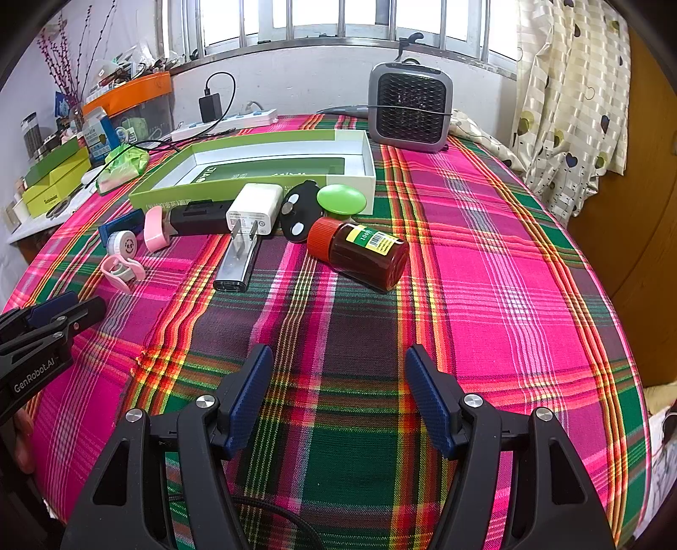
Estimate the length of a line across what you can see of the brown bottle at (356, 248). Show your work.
Physical size ≈ 3.0 cm
Edges: (346, 274), (366, 226)
Size in the image = √((366 − 346)² + (274 − 226)²) = 52 px
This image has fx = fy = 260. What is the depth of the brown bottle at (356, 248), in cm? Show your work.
Depth = focal length × physical size / size in the image = 260 × 3.0 / 52 = 15.0 cm
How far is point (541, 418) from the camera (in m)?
0.056
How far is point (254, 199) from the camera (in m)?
0.171
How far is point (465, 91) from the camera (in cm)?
52.7
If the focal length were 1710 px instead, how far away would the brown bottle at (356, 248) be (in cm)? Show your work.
Depth = focal length × physical size / size in the image = 1710 × 3.0 / 52 = 98.7 cm
